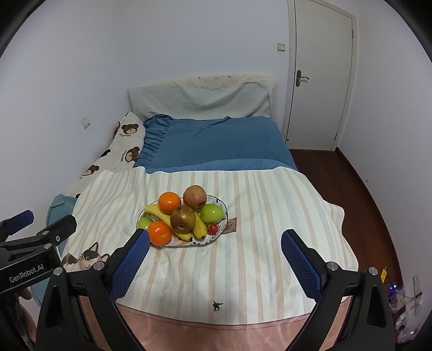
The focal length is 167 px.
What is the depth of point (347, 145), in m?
1.642
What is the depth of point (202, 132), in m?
1.417
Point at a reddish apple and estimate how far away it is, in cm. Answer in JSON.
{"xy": [194, 196], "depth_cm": 42.9}
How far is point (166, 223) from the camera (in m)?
0.417
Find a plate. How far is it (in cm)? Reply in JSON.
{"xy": [222, 203], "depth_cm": 46.1}
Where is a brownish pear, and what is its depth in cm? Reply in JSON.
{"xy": [183, 218], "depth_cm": 37.3}
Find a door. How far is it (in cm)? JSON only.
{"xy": [321, 76], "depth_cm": 126.1}
